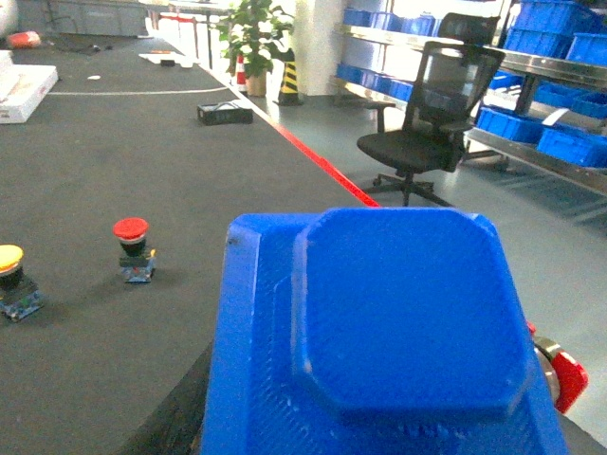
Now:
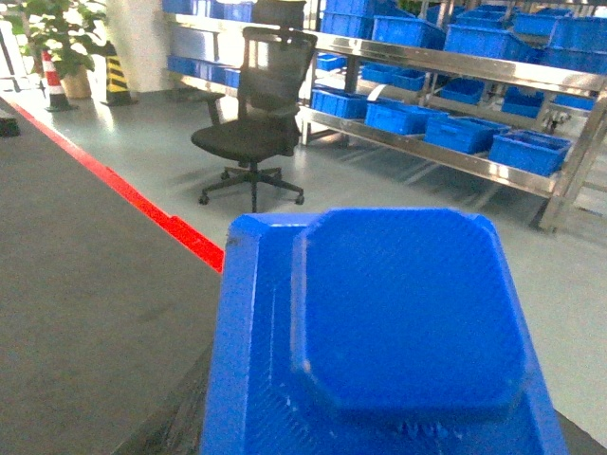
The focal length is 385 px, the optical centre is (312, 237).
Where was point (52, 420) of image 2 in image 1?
hidden
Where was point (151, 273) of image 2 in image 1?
hidden
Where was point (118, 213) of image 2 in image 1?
[338, 201]
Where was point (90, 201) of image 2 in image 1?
[313, 186]
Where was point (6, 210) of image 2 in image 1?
[253, 184]
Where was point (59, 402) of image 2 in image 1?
hidden
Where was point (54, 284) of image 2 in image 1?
hidden
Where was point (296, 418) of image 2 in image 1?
moved
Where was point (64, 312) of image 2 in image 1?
hidden
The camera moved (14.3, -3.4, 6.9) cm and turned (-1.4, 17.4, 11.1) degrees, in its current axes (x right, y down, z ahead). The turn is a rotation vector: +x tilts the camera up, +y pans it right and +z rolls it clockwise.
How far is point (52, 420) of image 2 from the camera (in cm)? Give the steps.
In image 1: hidden, so can't triangulate
Depth ≈ 33.5 cm
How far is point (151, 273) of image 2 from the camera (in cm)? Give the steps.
In image 1: hidden, so can't triangulate
Depth ≈ 52.1 cm
